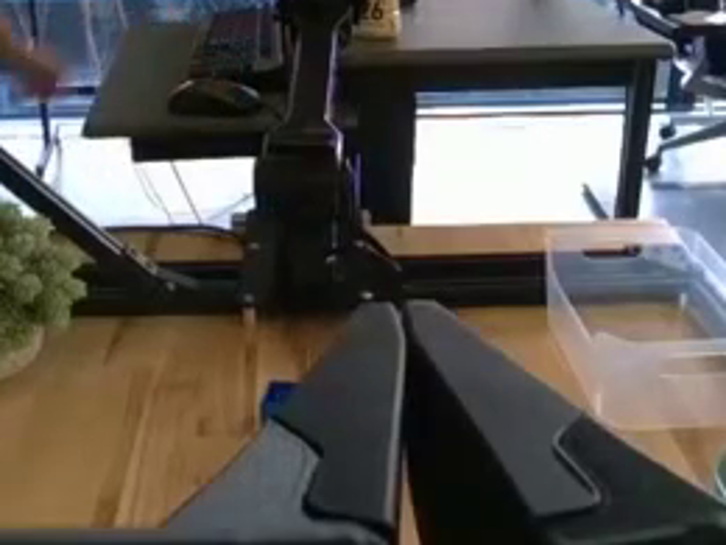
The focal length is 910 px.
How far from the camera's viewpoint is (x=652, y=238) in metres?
0.901

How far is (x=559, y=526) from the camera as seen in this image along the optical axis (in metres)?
0.061

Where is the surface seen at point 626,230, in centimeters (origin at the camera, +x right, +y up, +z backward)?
(26.3, 4.4, -92.2)

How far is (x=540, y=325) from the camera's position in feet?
2.788

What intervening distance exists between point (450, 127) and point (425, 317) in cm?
388.6

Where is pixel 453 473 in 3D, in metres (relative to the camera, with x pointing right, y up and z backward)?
(0.008, -0.017, -0.081)

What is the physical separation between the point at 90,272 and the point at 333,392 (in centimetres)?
81.5

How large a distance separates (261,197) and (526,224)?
1.123ft

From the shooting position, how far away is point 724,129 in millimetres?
3512

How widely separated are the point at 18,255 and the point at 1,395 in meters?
0.124

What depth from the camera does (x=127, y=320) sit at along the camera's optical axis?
848 mm

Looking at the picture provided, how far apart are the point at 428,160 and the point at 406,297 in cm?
274.0

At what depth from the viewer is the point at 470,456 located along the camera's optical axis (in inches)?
2.95

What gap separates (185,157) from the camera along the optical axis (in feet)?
3.783

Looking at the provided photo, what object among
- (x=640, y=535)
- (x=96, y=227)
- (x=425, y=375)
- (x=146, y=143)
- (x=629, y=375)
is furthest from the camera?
(x=146, y=143)

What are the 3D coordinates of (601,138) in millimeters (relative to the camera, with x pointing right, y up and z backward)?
(990, 564, -3791)

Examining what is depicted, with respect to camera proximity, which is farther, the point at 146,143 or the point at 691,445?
the point at 146,143

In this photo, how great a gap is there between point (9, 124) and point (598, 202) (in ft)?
7.401

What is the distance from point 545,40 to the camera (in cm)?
122.7

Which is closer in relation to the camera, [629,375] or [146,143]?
[629,375]

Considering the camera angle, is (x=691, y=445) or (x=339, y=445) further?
(x=691, y=445)

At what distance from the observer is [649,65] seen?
1.225m

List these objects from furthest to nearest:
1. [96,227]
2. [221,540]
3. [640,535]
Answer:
[96,227] > [640,535] > [221,540]
